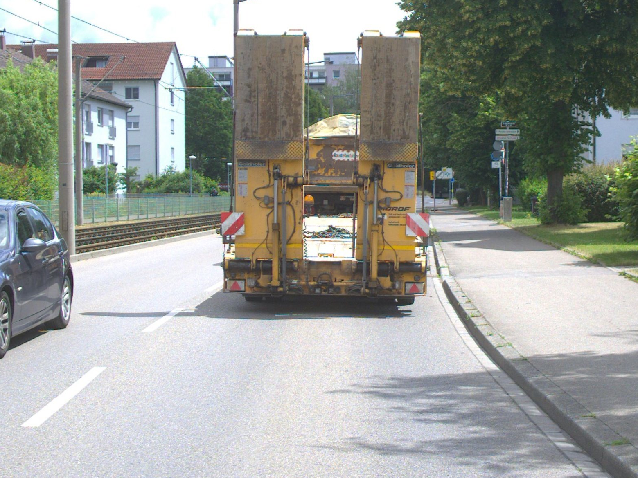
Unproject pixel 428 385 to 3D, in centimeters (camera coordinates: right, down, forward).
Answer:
(87, 116, 1113)

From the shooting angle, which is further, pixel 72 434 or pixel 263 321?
pixel 263 321

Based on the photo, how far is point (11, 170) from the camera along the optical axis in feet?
184

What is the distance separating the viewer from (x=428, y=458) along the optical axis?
8.07m

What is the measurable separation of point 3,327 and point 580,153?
35.4m

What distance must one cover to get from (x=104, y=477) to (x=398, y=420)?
268cm

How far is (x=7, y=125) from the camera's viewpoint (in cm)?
6860

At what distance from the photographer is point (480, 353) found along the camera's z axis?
43.8 feet

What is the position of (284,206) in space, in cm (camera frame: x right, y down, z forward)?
(-41, -38, 1668)

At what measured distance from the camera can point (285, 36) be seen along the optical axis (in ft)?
54.4

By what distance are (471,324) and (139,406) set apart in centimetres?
714

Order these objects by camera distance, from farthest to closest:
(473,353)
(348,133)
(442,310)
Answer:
1. (348,133)
2. (442,310)
3. (473,353)

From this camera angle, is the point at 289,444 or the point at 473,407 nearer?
the point at 289,444

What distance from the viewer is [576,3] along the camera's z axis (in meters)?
43.2

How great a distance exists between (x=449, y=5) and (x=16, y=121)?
3113 cm

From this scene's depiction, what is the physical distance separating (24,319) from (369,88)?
5594mm

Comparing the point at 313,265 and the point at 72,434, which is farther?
the point at 313,265

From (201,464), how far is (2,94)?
6320 centimetres

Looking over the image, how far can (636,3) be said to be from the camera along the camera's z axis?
147 feet

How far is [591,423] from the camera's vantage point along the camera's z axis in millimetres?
8832

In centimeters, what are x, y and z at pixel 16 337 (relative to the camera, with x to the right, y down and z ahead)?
(-275, 89, 1273)

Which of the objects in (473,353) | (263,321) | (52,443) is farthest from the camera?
(263,321)

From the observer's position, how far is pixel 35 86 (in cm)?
7036
